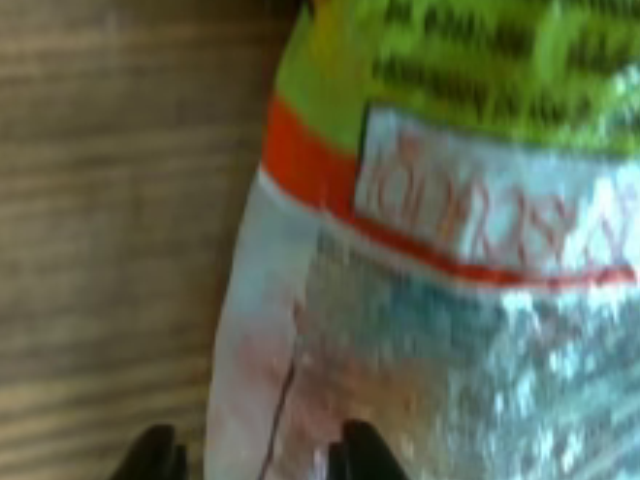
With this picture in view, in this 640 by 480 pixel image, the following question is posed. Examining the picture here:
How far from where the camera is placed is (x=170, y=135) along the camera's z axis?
0.103 metres

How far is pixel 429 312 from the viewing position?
0.284 ft

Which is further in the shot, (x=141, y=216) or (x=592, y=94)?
(x=141, y=216)

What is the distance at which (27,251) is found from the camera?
10.4 centimetres

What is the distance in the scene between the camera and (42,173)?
9.9 centimetres

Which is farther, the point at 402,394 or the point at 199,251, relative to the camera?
the point at 199,251

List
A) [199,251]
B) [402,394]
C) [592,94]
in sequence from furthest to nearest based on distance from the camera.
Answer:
[199,251]
[402,394]
[592,94]

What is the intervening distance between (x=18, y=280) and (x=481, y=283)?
0.053 meters

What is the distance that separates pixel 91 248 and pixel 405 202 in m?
0.043

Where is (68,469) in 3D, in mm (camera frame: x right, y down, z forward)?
(-33, 30, 126)

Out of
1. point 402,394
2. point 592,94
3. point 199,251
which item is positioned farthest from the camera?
point 199,251

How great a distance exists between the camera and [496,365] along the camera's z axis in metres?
0.089

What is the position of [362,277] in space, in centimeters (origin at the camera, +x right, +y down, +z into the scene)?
(0.4, 0.3, 8.7)

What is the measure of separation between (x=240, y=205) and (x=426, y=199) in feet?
0.124

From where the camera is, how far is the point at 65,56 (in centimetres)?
9.2

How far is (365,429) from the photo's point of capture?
0.092 m

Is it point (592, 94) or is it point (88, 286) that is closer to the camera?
point (592, 94)

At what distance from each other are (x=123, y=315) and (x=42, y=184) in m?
0.022

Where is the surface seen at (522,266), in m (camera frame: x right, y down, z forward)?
(0.017, 0.002, 0.082)

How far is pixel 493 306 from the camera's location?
8.5 centimetres

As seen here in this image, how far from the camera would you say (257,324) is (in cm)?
9.9

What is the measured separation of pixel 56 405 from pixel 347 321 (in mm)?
47

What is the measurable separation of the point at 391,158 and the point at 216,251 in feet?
0.137
